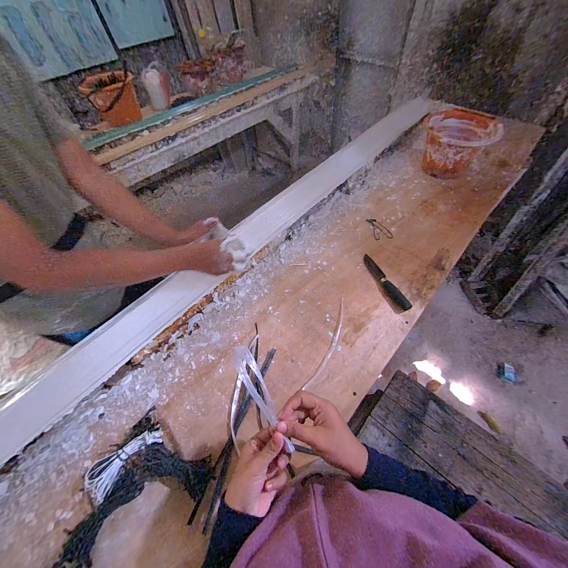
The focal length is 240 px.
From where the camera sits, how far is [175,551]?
409 mm

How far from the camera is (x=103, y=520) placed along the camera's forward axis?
1.402ft

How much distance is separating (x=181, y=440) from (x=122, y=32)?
2240mm

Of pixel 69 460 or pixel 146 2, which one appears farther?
pixel 146 2

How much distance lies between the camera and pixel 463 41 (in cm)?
117.2

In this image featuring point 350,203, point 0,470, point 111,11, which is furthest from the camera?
point 111,11

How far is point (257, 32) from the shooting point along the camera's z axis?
5.724 feet

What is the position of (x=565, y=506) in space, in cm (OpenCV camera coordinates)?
(70.1, 55.4, 60.5)

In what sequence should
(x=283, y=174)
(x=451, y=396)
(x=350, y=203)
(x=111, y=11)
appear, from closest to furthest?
(x=350, y=203)
(x=451, y=396)
(x=111, y=11)
(x=283, y=174)

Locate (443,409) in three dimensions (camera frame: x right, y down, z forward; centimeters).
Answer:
(48.0, 37.7, 73.2)

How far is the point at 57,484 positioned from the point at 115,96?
5.081 ft

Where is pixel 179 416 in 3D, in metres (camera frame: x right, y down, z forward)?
(-0.226, 0.287, 0.525)

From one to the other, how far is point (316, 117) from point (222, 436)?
2.304 meters

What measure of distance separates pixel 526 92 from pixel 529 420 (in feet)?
4.964

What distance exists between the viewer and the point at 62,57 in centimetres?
137.6

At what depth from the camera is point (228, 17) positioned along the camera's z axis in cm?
167.2

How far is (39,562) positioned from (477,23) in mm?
2222

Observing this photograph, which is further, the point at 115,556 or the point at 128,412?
the point at 128,412

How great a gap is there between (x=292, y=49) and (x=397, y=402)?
7.537 feet

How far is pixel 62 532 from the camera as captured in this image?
427 mm

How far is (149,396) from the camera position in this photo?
1.809 feet

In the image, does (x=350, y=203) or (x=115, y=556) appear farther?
(x=350, y=203)

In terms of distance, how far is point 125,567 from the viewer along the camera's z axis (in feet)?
1.323
